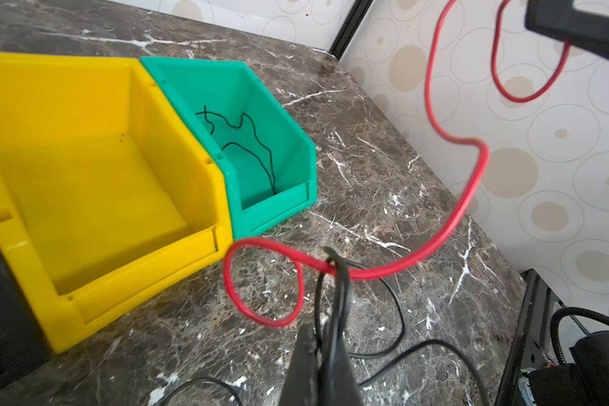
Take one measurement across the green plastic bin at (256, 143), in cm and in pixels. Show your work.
True size ≈ 18.3 cm
Edges: (205, 60), (288, 217)
Apparent size = √((288 − 205)² + (217 − 60)²) = 178 px
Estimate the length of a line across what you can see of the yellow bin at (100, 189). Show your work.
True size ≈ 18.3 cm
Edges: (26, 54), (154, 294)
Apparent size = √((154 − 26)² + (294 − 54)²) = 272 px
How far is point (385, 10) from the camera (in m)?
0.699
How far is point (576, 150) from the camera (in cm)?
50.5
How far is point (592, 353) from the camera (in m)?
0.288
